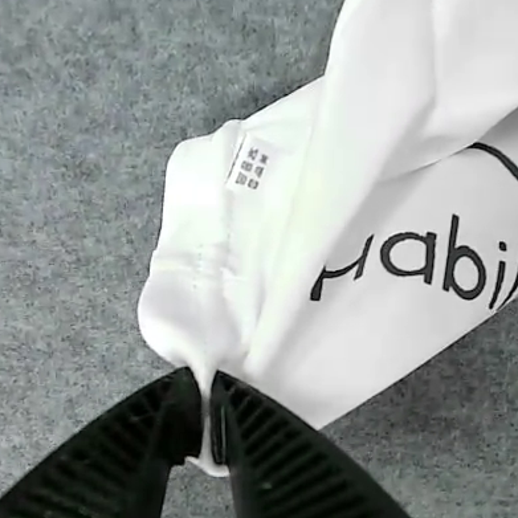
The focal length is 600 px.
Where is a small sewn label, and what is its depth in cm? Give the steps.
Location: (253, 160)
Edge pixels: (243, 189), (262, 141)
Span in the image = sqrt((262 - 243)^2 + (189 - 141)^2) = 52 px
True span ≈ 1.5 cm
Distance = focal length * true span / span in the image = 600 * 1.5 / 52 = 17.3 cm
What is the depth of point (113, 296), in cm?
23.4
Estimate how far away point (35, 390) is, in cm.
25.0
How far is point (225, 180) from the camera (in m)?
0.169
